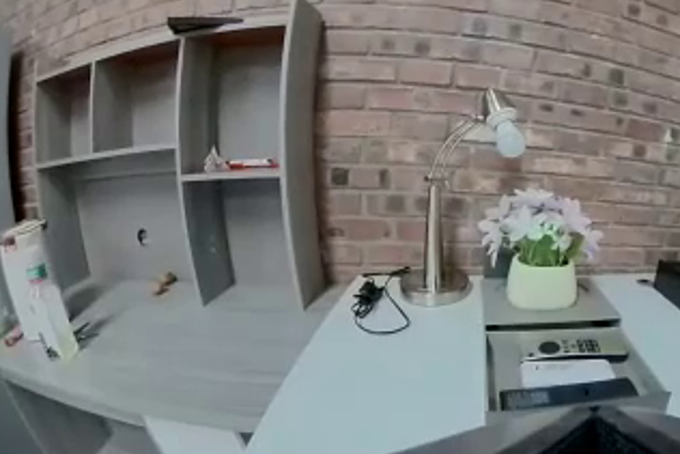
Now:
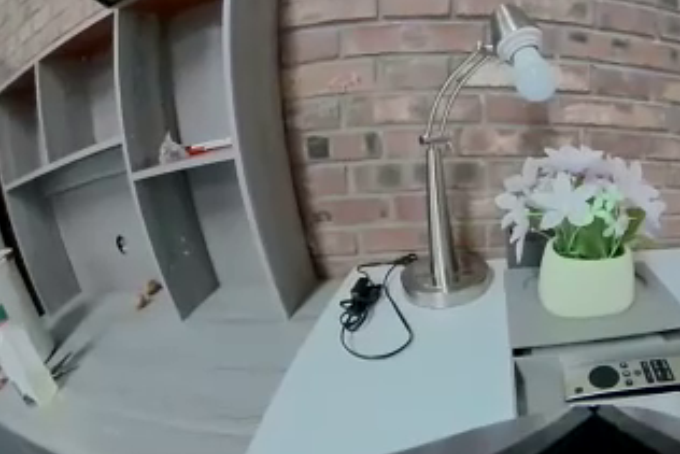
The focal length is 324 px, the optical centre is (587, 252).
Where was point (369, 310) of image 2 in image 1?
[374, 304]
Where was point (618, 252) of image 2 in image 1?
[564, 263]
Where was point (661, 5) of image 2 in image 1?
[610, 83]
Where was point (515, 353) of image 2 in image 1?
[487, 330]
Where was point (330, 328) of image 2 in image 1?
[343, 313]
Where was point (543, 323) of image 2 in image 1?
[509, 313]
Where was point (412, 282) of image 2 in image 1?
[407, 287]
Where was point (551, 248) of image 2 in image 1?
[517, 259]
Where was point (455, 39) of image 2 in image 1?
[453, 104]
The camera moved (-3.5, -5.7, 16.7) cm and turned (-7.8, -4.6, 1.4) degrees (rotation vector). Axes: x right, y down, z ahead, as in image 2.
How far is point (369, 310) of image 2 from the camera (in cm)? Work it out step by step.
Match in image 1: (374, 304)
Lens distortion: too large to triangulate
Depth ≈ 44.5 cm
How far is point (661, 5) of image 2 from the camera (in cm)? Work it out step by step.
Match in image 1: (610, 83)
Lens distortion: too large to triangulate
Depth ≈ 51.5 cm
